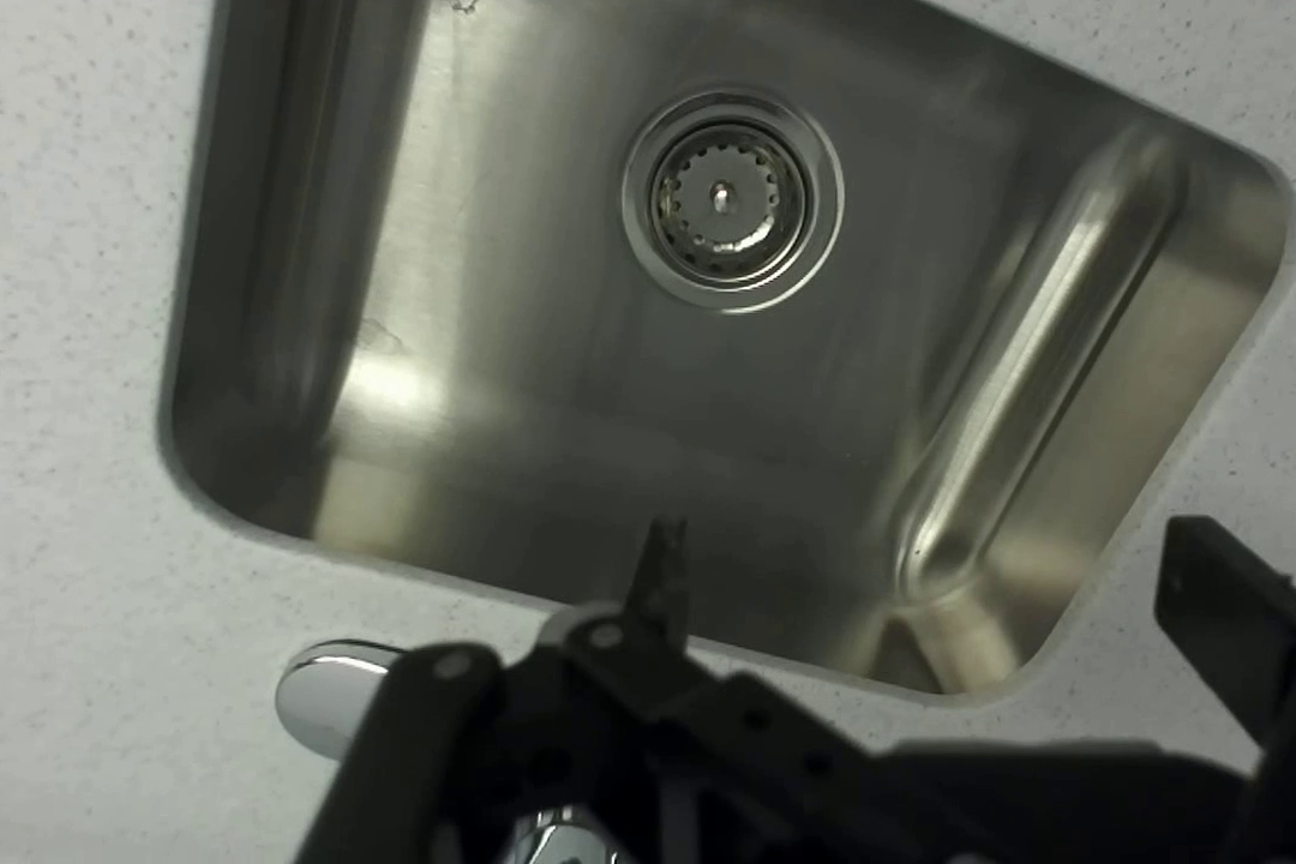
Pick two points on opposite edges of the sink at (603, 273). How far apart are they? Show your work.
True size ≈ 39.0 cm
Edge pixels: (193, 172), (1198, 420)
Size in the image = √((1198 - 193)² + (420 - 172)²) = 1035 px
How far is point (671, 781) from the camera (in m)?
0.10
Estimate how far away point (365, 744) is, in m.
0.10
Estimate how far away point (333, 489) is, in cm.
42.5
